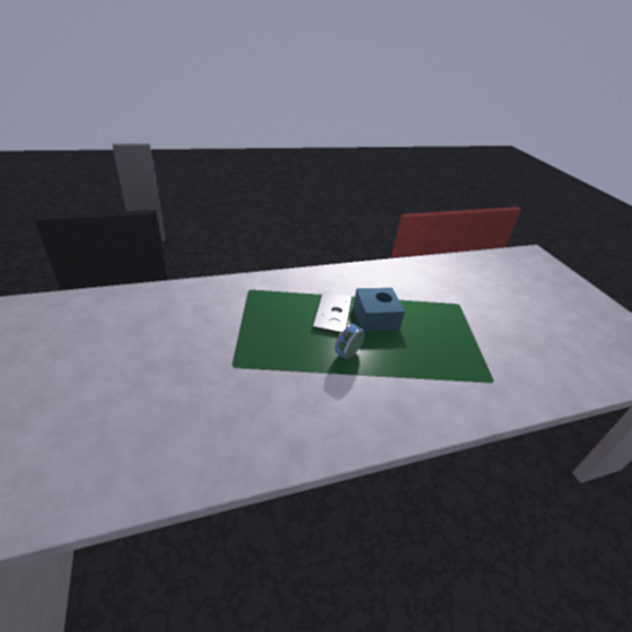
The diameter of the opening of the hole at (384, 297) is 1.9 in.
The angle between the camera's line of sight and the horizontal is 39°.
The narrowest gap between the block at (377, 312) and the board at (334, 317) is 0.4 in.
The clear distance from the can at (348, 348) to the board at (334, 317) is 1.4 in.
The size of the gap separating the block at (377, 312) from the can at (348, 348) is 2.3 in.
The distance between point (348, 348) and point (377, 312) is 6.3 in.
